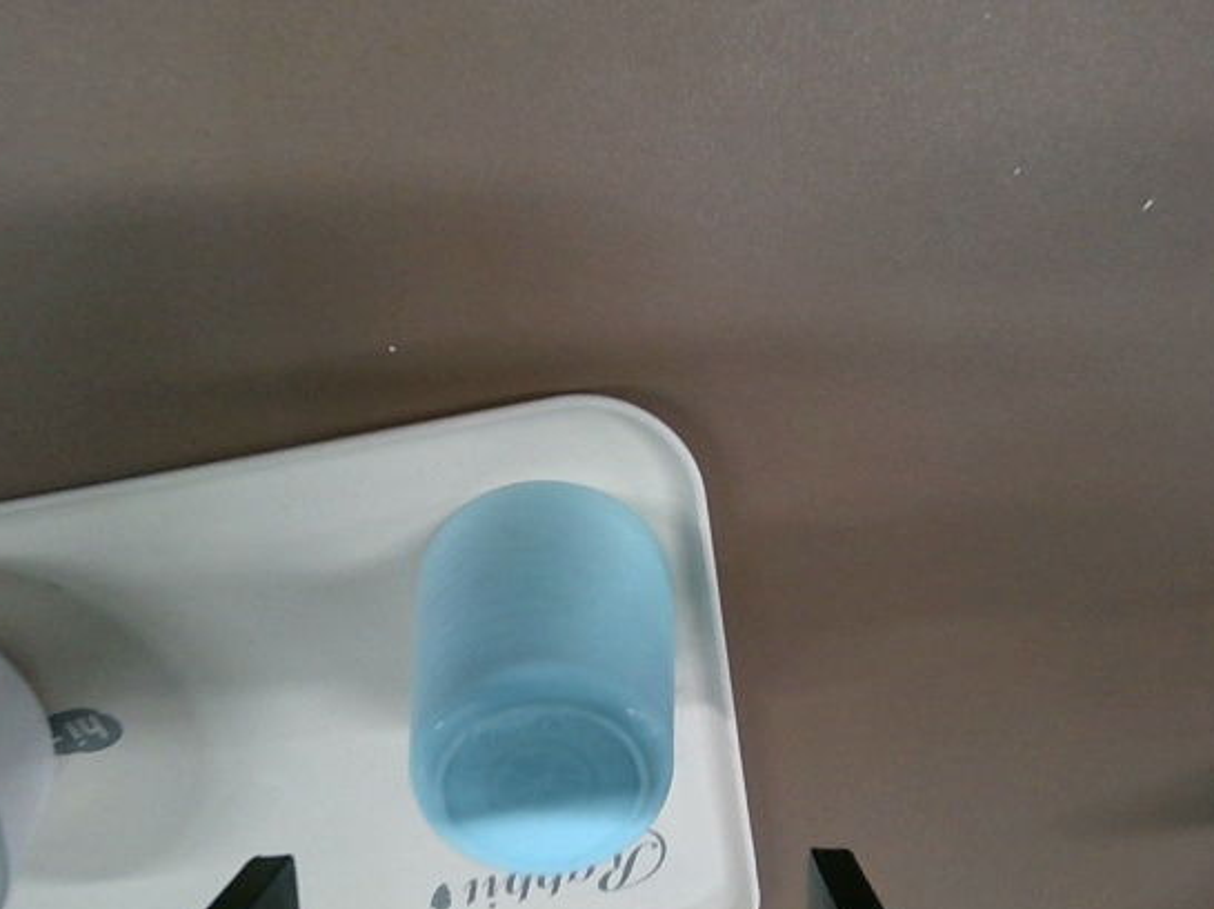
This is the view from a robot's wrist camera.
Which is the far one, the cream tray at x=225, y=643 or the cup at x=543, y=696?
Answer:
The cream tray
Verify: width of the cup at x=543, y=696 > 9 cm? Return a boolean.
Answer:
False
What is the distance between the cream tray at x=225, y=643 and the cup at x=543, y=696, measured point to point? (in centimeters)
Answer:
13.5 cm
